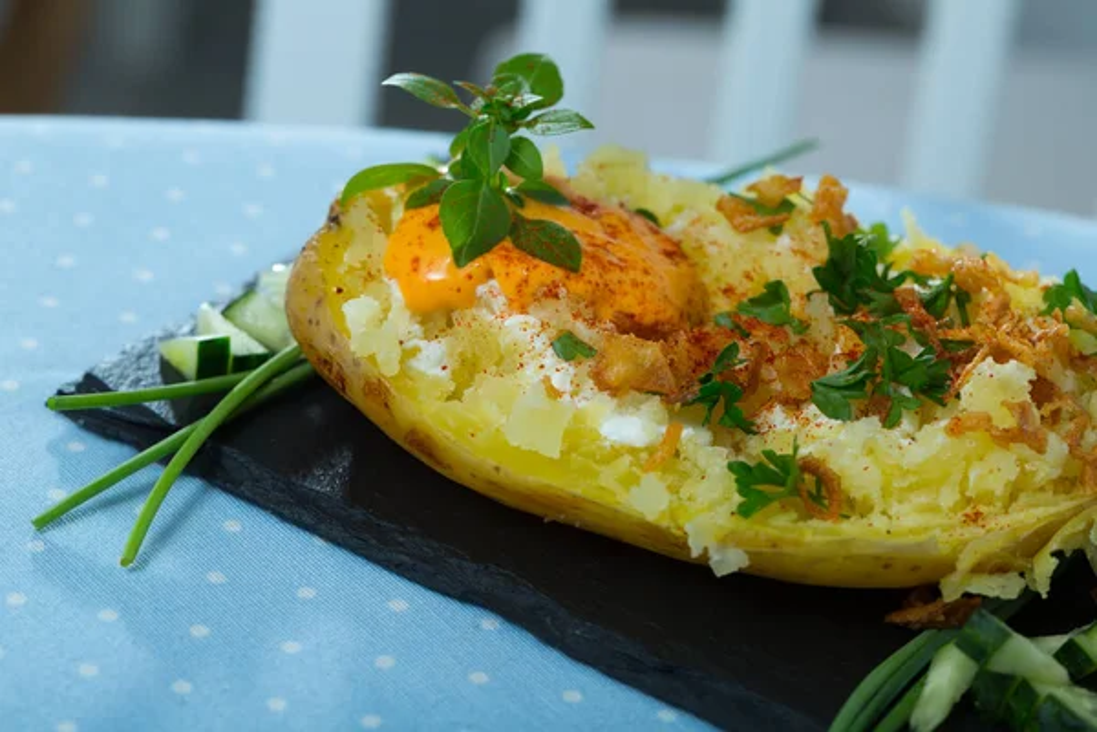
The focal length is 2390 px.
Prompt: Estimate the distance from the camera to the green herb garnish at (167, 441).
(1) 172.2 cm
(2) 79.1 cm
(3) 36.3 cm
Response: (3)

